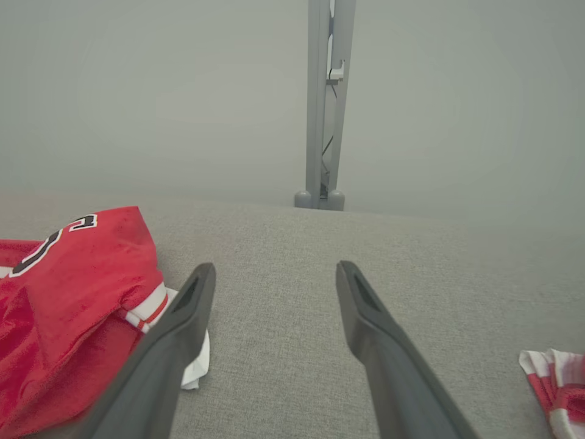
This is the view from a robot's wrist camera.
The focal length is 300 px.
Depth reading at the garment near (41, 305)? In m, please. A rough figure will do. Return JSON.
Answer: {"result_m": 0.16}
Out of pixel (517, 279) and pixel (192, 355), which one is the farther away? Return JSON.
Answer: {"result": "pixel (517, 279)"}
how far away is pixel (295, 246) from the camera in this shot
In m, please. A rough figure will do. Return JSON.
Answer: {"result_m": 0.34}
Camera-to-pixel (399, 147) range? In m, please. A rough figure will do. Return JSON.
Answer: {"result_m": 0.64}
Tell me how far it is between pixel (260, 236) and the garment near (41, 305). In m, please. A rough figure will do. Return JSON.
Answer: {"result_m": 0.23}
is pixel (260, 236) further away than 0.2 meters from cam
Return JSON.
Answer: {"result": true}
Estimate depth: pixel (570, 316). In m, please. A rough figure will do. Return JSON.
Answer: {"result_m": 0.27}
